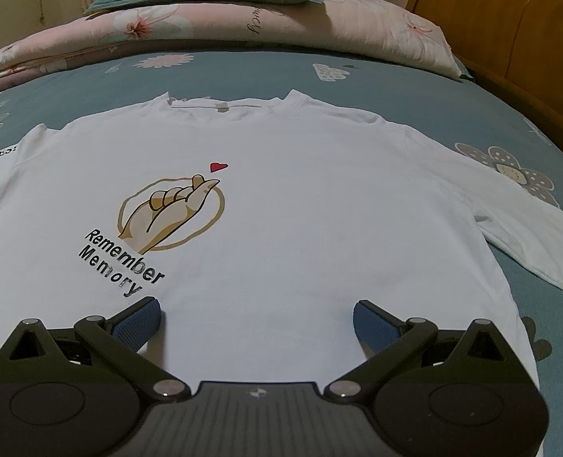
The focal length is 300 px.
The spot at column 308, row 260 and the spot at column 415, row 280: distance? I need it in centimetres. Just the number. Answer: 6.6
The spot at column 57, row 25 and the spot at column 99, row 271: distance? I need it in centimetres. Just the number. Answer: 291.8
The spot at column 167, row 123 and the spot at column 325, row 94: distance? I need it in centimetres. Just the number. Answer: 23.3
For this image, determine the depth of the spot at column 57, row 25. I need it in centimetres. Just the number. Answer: 156.2
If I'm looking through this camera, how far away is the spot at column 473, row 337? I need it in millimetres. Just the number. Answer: 68
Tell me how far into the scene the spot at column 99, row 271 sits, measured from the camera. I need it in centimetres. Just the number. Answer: 15.6
